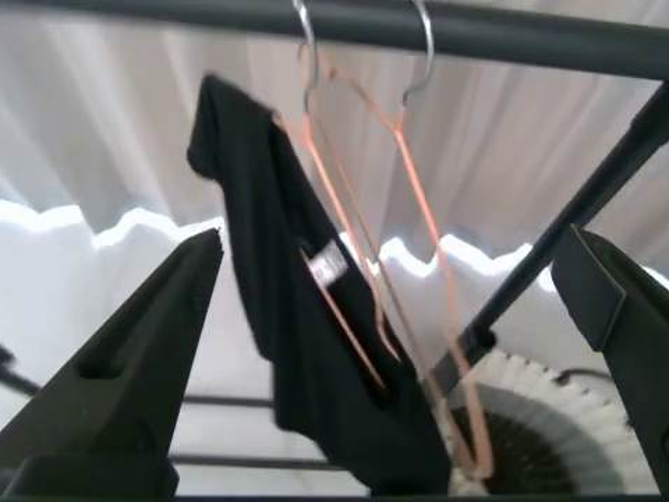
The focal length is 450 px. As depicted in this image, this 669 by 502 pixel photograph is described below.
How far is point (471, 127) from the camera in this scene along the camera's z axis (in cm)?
94.9

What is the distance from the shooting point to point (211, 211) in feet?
4.264

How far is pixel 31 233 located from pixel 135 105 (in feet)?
2.094

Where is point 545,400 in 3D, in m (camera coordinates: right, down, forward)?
(0.426, 0.302, 0.880)

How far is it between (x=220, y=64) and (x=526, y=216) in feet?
2.753

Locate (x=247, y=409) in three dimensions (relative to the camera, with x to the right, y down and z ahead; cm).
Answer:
(-22.1, 40.5, 116.2)

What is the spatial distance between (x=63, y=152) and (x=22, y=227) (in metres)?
0.391

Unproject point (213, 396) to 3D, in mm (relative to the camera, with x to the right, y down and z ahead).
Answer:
(-309, 376, 1172)

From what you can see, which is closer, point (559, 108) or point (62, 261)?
point (559, 108)

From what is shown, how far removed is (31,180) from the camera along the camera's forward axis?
1.201 m

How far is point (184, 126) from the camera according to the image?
1035 millimetres

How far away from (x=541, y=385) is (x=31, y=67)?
1.182 meters

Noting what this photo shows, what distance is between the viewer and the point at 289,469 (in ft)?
3.610

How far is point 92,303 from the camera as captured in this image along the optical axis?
4.188 feet

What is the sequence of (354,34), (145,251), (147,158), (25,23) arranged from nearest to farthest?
(354,34)
(25,23)
(147,158)
(145,251)

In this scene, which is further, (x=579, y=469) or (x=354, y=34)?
(x=579, y=469)

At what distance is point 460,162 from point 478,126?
0.109 m

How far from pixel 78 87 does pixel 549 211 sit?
1.143 metres

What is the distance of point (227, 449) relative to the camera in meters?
1.114

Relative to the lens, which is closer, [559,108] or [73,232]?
[559,108]

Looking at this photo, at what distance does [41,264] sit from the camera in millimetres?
1305

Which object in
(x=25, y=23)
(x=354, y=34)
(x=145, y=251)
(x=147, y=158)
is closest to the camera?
(x=354, y=34)

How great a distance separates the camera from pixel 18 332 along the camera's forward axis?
47.83 inches
